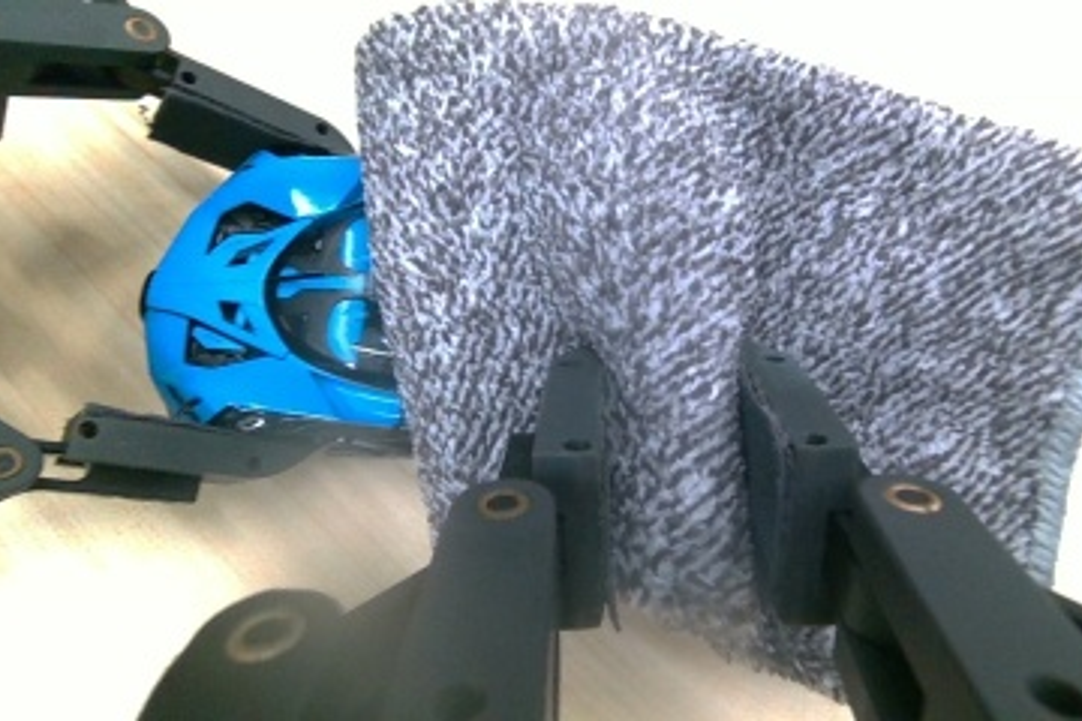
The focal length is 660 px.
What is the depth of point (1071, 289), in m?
0.087
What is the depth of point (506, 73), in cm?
9.4
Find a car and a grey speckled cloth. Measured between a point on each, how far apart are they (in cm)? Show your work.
Car: at (265, 349), depth ≈ 13.3 cm
Grey speckled cloth: at (656, 193), depth ≈ 8.7 cm
Offset in the image plane ≈ 7.9 cm
Depth offset = 13.3 - 8.7 = 4.6 cm
Straight-line distance = sqrt(offset in the image plane^2 + depth offset^2) = sqrt(7.9^2 + 4.6^2) = 9.1 cm
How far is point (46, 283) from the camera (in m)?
0.158
